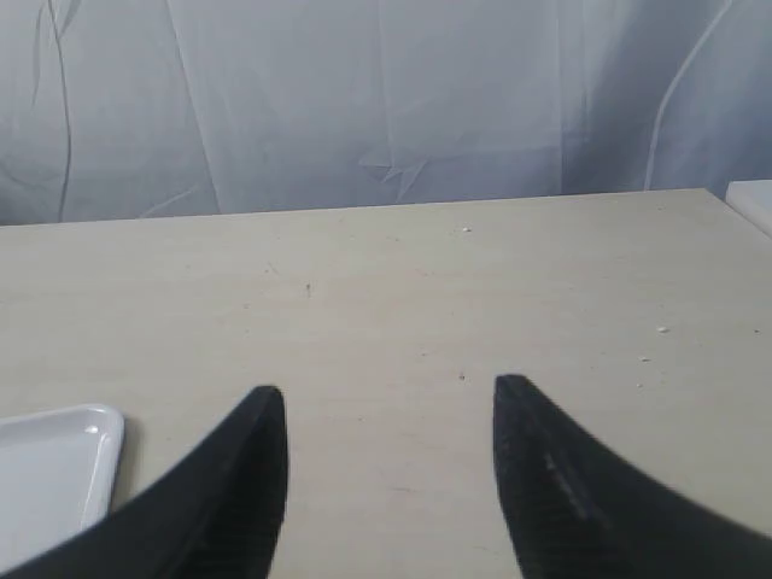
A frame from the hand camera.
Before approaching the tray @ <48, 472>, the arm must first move 0.201 meters left and 0.170 meters down.
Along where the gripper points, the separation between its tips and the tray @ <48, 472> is 0.196 meters.
